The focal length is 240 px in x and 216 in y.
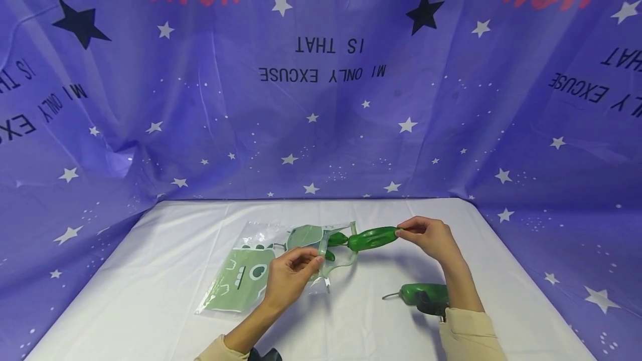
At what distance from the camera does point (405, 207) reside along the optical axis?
74.1 centimetres

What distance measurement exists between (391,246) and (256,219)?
0.38m

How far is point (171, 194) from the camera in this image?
2.363ft

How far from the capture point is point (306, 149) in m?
0.61

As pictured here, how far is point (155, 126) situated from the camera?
557 millimetres

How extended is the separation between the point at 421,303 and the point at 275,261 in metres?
0.27

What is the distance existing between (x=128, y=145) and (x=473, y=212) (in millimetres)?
935

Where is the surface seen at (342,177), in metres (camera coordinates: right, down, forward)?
(0.057, -0.010, 0.675)

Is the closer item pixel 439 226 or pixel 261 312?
pixel 261 312

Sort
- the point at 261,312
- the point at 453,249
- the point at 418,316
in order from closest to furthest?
1. the point at 261,312
2. the point at 453,249
3. the point at 418,316

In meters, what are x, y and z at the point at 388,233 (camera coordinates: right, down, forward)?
(0.144, 0.127, 0.508)

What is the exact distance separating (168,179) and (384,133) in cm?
61.9

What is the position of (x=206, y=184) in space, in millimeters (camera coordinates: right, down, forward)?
(-336, 13, 687)

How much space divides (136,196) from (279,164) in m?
0.36

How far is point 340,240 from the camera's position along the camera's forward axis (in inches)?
22.09

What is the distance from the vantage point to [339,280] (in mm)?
528

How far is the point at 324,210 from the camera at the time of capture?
2.395ft

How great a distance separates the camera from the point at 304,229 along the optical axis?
1.891ft

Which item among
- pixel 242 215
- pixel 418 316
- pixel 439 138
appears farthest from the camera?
pixel 242 215

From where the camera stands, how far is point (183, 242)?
612 millimetres

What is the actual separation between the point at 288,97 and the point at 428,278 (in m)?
0.54

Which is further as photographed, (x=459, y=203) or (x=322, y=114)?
(x=459, y=203)

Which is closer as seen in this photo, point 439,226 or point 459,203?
point 439,226
